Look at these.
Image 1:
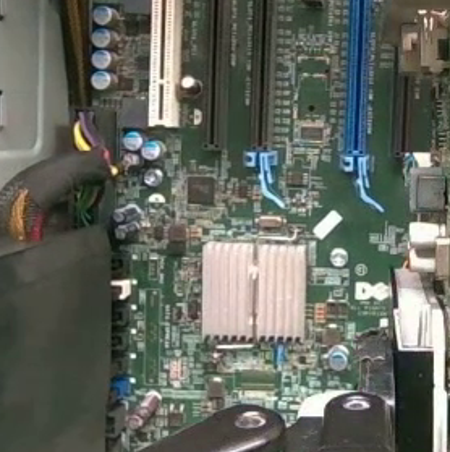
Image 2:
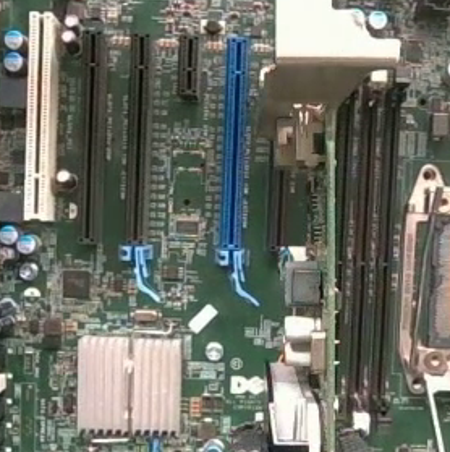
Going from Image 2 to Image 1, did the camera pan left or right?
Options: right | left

left

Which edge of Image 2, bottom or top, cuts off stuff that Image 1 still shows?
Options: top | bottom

bottom

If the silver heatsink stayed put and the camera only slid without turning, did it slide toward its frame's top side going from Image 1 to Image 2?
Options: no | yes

yes

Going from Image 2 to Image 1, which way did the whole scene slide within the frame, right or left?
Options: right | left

right

